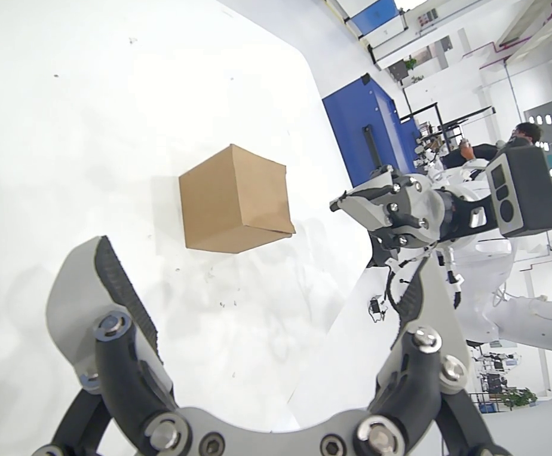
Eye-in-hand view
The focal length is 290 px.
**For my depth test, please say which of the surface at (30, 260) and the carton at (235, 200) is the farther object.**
The carton at (235, 200).

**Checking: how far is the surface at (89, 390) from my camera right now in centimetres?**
7.0 centimetres.

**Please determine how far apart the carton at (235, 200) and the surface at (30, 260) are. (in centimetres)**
15.5 centimetres.

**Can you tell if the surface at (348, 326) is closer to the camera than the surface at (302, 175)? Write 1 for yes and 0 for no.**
0

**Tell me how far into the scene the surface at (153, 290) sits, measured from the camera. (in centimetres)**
24.5 centimetres.

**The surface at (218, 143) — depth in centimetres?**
38.4 centimetres.

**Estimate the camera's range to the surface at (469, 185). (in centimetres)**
34.8 centimetres.

